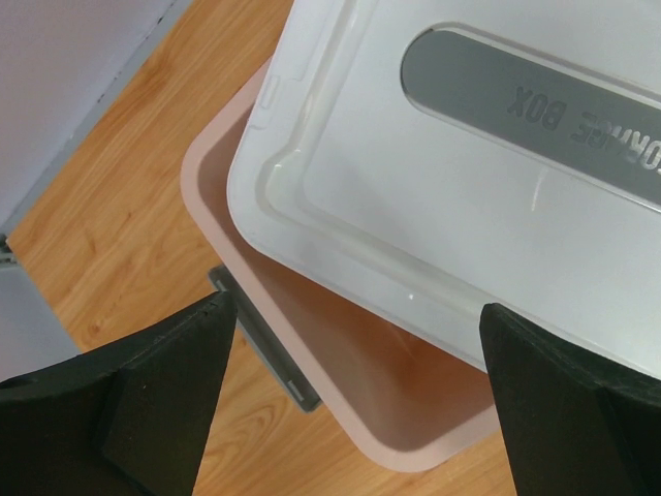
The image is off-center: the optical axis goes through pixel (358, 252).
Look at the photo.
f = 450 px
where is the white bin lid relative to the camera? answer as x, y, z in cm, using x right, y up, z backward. (6.3, 4.1, -18.0)
